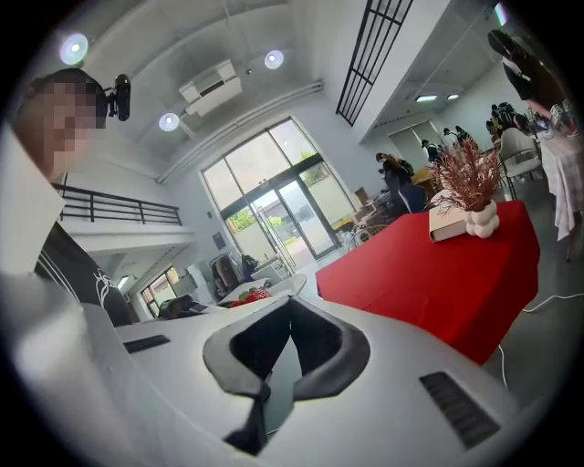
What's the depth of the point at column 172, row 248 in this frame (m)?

3.41 metres

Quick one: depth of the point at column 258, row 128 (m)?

3.70 metres

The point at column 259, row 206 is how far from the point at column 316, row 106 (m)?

3.77 metres

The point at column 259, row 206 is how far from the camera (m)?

3.88 metres

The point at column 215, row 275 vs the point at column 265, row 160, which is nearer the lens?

the point at column 215, row 275

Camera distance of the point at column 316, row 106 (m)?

3.52 metres

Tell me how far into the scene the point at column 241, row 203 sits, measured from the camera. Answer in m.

3.84 metres

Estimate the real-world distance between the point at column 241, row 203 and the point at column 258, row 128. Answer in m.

2.50 metres

